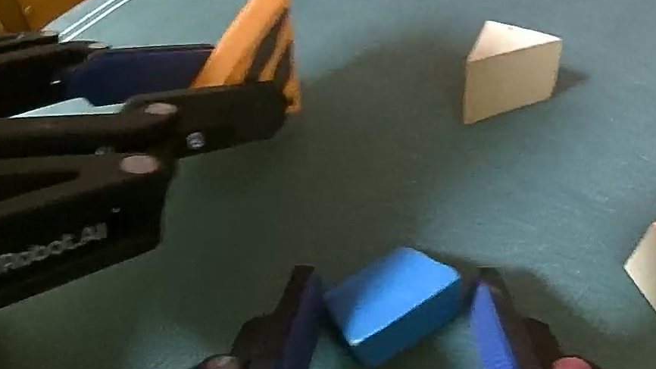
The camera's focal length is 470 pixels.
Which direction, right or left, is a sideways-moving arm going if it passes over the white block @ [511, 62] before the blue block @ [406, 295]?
left
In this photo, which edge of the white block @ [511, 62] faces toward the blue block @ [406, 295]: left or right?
left
